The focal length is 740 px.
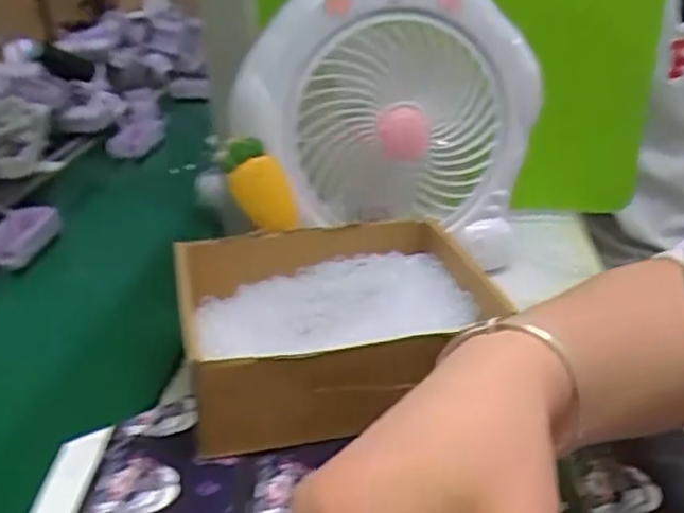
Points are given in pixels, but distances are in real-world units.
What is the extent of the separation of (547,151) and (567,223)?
0.103 meters

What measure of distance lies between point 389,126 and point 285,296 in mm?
157

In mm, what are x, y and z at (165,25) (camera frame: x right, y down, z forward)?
(-324, -424, 1352)

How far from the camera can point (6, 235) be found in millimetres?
697

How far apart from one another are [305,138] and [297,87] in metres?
0.050

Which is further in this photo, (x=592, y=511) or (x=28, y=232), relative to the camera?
(x=28, y=232)

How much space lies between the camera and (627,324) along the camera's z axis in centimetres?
34.1

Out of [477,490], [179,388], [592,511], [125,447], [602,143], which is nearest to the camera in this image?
[477,490]

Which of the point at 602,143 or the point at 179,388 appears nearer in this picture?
the point at 179,388

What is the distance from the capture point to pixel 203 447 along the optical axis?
44.7 cm

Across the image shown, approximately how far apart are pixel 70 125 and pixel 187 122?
0.269 metres

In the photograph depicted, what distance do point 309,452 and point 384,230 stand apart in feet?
0.666

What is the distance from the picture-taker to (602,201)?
760 millimetres

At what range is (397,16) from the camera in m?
0.586

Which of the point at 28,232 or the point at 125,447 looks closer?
the point at 125,447

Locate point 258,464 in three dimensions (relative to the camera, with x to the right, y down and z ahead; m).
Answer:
(-0.051, 0.127, 0.448)

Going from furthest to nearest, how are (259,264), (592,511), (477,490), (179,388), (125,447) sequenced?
(259,264), (179,388), (125,447), (592,511), (477,490)

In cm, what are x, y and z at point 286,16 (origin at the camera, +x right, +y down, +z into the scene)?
(-4.0, -17.3, 53.3)

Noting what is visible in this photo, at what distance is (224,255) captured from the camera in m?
0.568

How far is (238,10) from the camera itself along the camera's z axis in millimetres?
694

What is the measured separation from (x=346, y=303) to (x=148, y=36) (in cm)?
89.7

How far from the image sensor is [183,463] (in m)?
0.446

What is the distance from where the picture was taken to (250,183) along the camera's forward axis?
0.566 metres
